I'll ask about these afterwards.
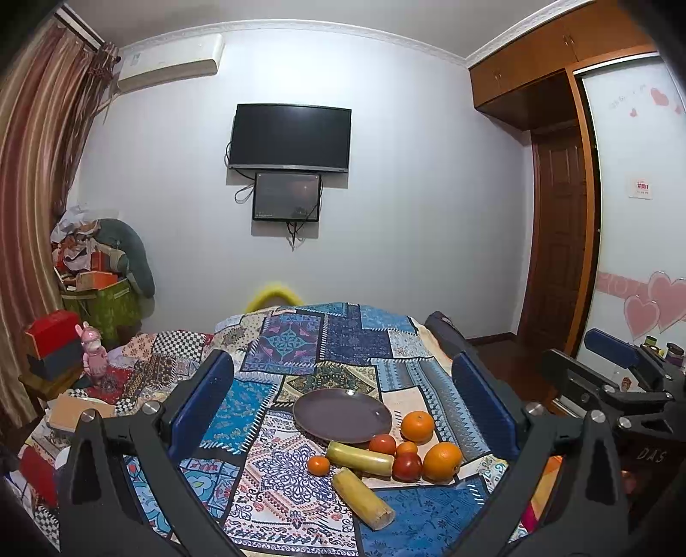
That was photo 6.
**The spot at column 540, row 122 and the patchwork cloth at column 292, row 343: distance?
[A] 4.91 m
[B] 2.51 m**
B

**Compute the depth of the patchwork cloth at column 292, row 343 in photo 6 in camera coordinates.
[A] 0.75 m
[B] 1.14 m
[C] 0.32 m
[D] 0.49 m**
A

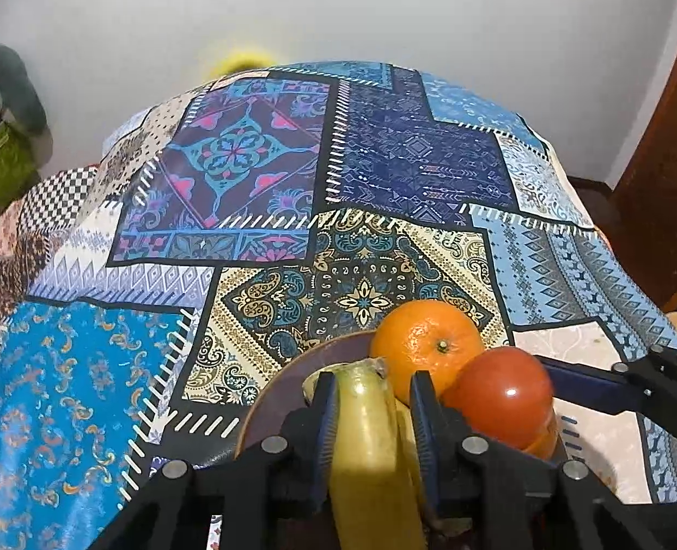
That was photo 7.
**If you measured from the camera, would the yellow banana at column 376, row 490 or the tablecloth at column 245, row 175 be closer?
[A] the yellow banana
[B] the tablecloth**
A

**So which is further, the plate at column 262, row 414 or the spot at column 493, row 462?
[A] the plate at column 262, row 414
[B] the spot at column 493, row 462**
A

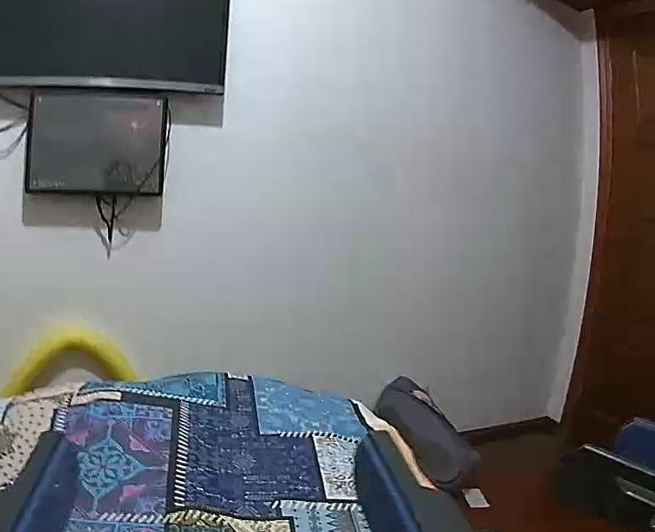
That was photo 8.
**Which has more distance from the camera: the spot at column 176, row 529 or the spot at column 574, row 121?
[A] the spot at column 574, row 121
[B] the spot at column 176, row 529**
A

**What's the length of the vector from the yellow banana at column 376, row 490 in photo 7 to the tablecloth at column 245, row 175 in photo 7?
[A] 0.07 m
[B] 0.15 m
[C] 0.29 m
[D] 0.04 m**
C

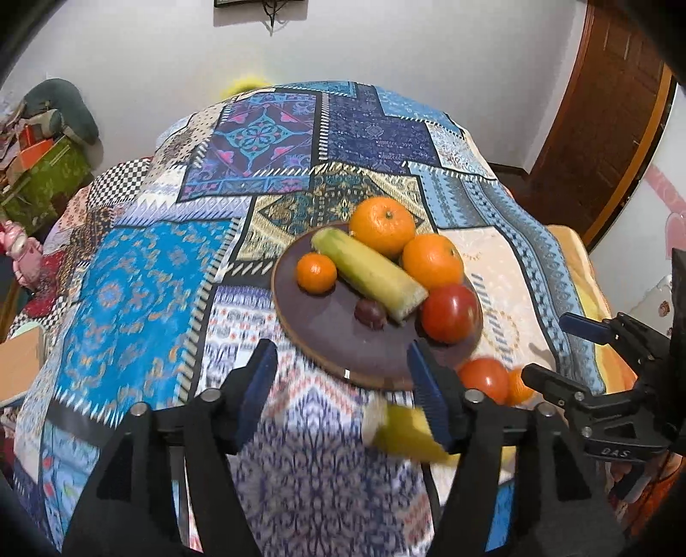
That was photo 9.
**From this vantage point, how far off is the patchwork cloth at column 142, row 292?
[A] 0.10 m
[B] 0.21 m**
B

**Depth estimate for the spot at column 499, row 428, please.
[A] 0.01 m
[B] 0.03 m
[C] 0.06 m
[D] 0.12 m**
C

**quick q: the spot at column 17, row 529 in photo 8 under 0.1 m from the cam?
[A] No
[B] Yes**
B

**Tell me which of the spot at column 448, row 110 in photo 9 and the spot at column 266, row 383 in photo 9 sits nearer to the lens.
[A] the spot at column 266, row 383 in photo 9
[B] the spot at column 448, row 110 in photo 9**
A

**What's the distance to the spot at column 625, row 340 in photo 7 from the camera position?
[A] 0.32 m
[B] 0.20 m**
B

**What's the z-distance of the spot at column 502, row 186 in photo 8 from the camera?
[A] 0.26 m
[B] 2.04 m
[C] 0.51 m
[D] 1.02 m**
B

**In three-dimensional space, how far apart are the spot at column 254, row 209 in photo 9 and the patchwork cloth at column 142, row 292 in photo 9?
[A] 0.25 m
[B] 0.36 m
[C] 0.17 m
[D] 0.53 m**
C

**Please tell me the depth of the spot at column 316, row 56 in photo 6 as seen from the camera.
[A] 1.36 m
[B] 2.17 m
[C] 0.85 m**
A

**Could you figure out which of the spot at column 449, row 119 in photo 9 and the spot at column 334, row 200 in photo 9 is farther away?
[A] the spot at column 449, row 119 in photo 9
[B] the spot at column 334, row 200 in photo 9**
A

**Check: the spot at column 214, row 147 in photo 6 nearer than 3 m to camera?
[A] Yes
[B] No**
A

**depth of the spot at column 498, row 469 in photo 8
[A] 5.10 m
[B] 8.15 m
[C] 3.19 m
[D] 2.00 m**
D

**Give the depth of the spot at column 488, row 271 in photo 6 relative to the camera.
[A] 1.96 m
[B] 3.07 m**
A

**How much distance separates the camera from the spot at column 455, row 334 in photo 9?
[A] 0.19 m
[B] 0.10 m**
A

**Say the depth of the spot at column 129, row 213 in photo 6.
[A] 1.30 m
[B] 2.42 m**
A

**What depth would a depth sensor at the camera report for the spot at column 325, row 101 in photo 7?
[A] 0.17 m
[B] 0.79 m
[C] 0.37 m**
C

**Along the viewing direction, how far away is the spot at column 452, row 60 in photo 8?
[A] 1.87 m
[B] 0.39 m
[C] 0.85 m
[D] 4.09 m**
A

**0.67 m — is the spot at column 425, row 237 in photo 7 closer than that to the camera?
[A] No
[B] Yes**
B

